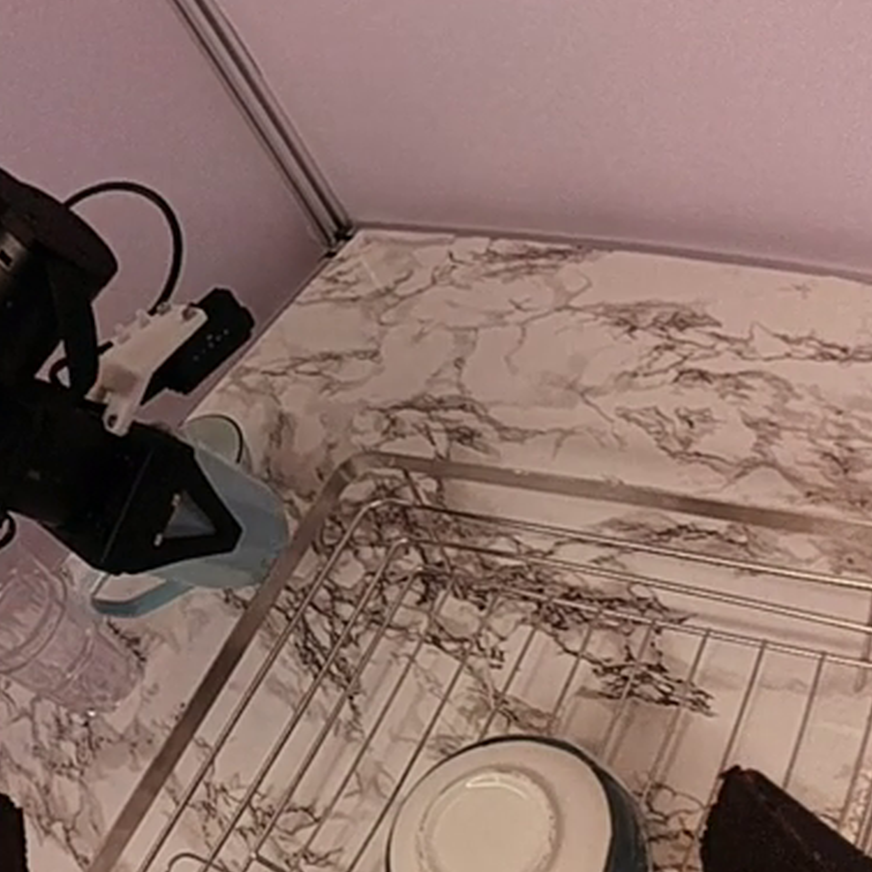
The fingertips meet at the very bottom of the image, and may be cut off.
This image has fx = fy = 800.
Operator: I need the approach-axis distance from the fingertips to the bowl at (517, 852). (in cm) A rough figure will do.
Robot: 11
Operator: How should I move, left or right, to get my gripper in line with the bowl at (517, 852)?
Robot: right
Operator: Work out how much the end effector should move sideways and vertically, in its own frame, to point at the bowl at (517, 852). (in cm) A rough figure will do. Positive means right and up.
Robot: (6, -17)
